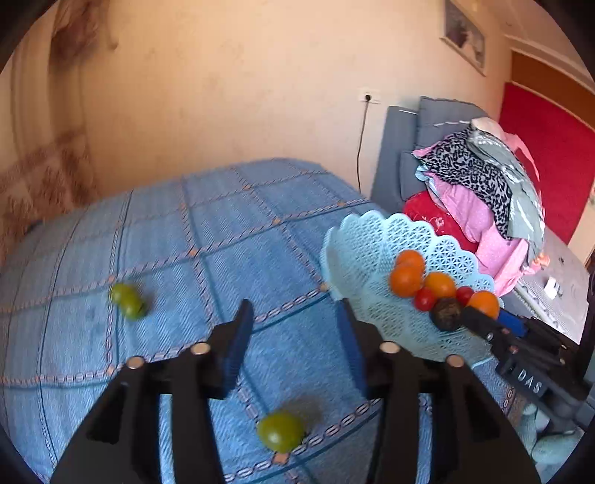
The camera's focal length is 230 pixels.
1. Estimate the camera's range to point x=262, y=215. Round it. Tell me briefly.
I'd say 35 cm.
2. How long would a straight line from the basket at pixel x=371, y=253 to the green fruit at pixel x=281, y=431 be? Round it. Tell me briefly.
Around 22 cm.
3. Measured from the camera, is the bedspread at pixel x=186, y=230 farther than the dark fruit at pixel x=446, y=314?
yes
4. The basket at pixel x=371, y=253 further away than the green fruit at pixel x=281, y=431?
yes
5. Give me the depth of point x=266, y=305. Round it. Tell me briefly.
About 23 cm.
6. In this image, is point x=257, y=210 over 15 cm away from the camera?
yes
